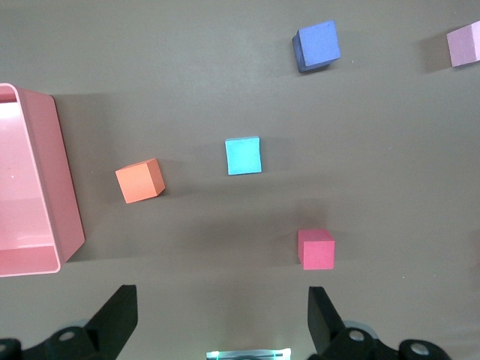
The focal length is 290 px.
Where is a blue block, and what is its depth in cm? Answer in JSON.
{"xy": [316, 41], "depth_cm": 46.5}
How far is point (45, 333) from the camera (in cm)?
65.3
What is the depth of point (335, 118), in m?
0.551
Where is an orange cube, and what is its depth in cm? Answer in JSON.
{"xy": [140, 180], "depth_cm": 51.5}
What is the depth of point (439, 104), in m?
0.546
